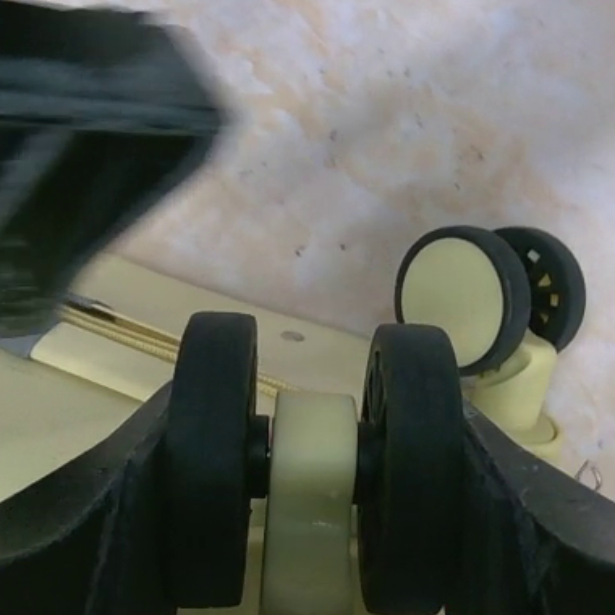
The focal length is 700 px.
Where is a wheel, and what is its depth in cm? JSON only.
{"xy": [547, 259], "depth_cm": 26.7}
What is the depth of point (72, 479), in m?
0.096
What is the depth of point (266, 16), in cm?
31.8
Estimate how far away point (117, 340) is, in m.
0.227
